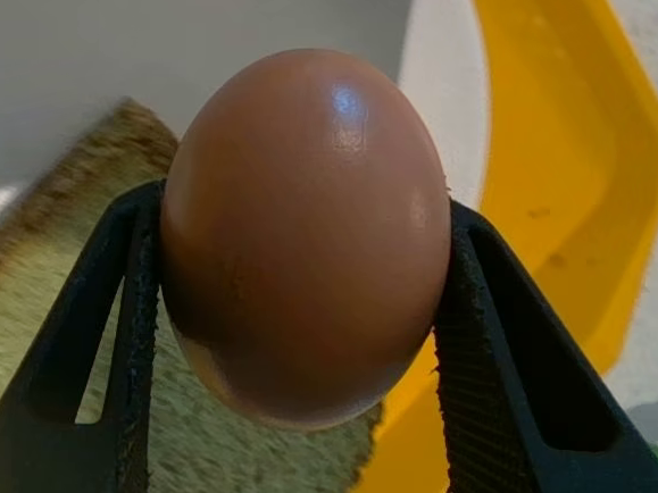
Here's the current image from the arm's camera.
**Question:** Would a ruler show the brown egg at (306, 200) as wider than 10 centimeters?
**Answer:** no

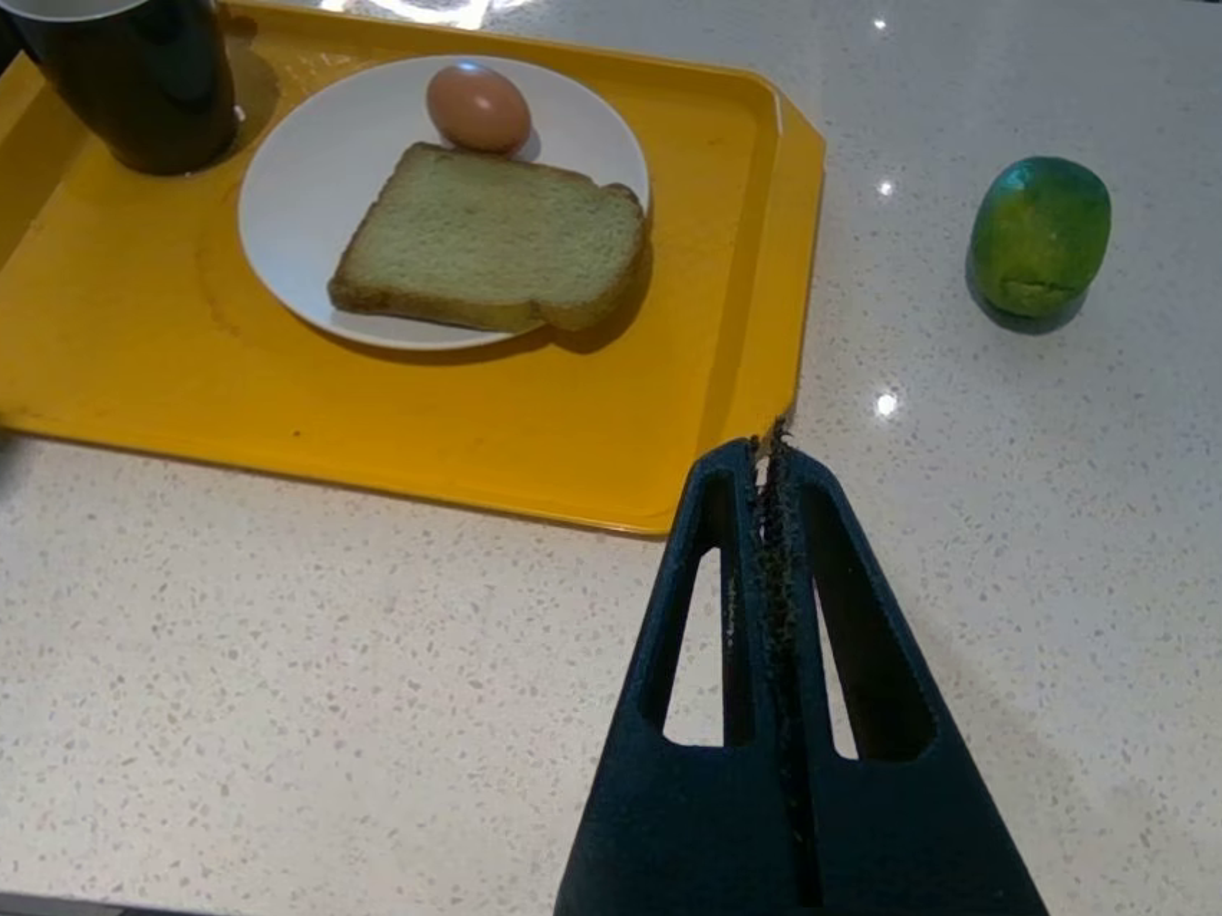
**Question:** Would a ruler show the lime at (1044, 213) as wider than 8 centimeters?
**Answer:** no

